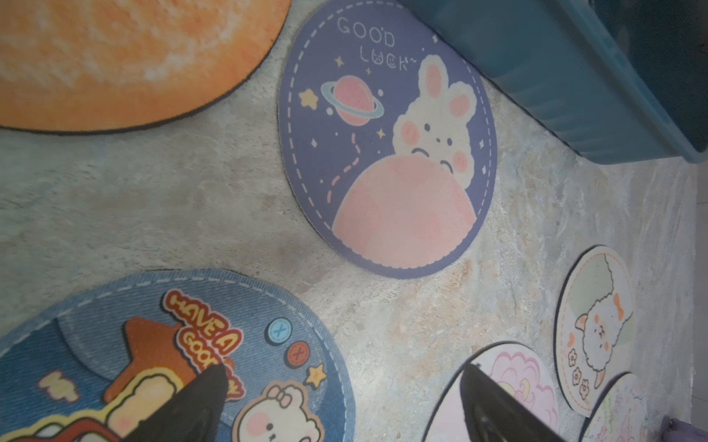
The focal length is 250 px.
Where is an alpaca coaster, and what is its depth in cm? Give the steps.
Pixel: (596, 304)
Edge pixels: (593, 409), (596, 246)
Apparent size = √((596 − 593)² + (409 − 246)²) = 163 px
Physical size ≈ 17.3 cm
Distance from the camera = focal length × physical size ÷ apparent size = 250 × 17.3 ÷ 163 = 26.5 cm
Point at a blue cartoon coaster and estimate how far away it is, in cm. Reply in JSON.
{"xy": [387, 122], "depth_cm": 16.2}
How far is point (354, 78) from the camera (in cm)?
15.2
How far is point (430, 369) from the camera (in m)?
0.18
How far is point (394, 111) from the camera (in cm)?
16.4
